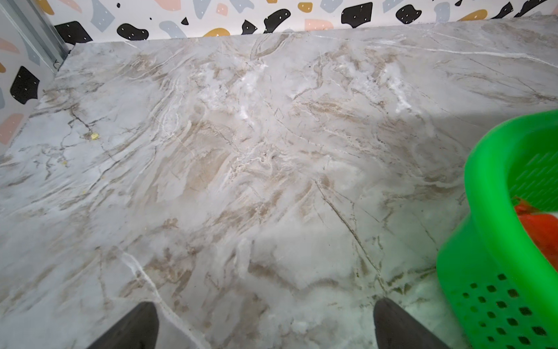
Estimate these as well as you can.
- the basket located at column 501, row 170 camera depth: 11.6 cm
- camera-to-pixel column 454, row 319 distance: 16.2 cm
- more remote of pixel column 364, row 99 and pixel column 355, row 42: pixel column 355, row 42
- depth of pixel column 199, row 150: 23.4 cm
